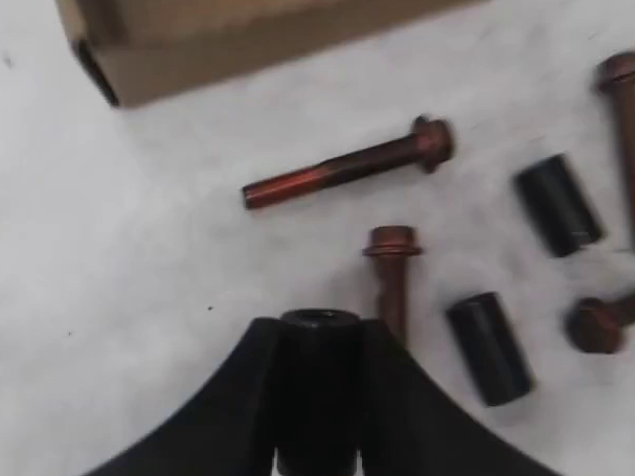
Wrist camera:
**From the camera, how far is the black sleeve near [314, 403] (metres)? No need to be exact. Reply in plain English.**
From where the picture was taken, the black sleeve near [314, 403] is about 0.10 m away.

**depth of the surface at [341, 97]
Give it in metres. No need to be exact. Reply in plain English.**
The distance between the lens and the surface at [341, 97] is 0.19 m.

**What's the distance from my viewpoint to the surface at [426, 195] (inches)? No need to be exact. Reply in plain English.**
The distance from the camera to the surface at [426, 195] is 8 in.

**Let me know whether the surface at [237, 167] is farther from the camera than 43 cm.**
no

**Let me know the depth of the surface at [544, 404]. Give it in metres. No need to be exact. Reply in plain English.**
The z-distance from the camera to the surface at [544, 404] is 0.19 m.

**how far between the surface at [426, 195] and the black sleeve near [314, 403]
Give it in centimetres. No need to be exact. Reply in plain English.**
The Euclidean distance from the surface at [426, 195] to the black sleeve near [314, 403] measures 11 cm.

